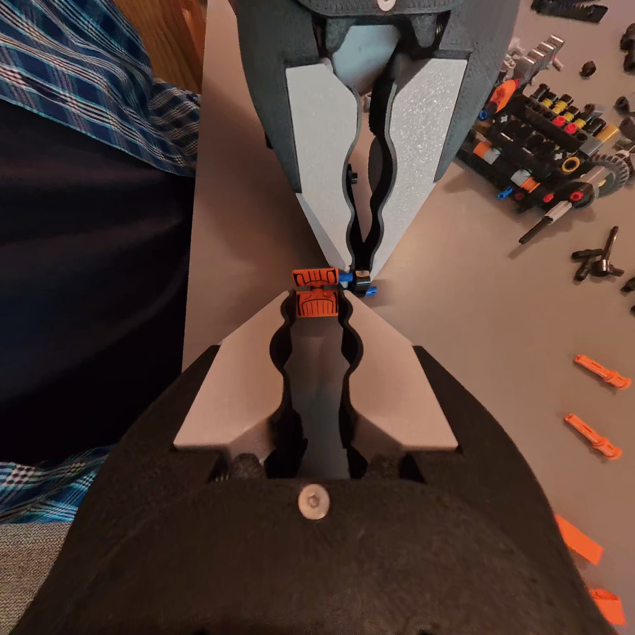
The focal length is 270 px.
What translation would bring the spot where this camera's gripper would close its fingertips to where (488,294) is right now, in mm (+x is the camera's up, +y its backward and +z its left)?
(0, -14, -106)

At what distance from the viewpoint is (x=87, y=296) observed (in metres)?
0.142

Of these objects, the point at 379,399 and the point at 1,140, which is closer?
the point at 379,399

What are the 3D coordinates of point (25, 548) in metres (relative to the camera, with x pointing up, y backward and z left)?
(-0.655, -0.754, 0.826)

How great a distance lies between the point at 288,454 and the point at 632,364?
19.9 cm

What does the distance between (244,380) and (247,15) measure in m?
0.112

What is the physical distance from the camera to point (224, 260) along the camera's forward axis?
0.178m

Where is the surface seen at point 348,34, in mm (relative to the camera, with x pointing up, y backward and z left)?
(105, -99, -12)

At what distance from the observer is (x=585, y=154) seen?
0.169 m

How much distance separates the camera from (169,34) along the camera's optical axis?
1.767 feet

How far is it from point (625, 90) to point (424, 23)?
270 mm

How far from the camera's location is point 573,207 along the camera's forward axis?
180mm

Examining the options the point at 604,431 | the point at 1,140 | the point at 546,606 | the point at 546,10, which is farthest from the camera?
the point at 546,10

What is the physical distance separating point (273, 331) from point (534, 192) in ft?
0.642

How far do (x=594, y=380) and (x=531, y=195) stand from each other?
120 millimetres

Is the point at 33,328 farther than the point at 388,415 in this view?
Yes

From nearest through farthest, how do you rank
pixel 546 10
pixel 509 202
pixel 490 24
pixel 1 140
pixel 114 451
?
pixel 114 451 < pixel 490 24 < pixel 1 140 < pixel 509 202 < pixel 546 10

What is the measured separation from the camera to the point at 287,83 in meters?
0.093

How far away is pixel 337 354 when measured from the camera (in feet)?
0.513

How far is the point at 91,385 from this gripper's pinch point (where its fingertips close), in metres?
0.141

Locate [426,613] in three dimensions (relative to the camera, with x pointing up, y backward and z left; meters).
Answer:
(-0.042, -0.038, -0.015)

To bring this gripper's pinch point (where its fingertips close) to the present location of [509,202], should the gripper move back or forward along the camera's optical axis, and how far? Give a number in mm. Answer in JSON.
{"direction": "forward", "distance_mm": 35}

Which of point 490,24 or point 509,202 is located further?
point 509,202

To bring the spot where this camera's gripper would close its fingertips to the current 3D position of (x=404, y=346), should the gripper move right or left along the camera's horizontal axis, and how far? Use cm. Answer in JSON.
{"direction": "right", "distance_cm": 3.0}

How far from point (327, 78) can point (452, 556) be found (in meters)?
0.133

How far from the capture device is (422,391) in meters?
0.077

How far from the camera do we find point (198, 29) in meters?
0.585
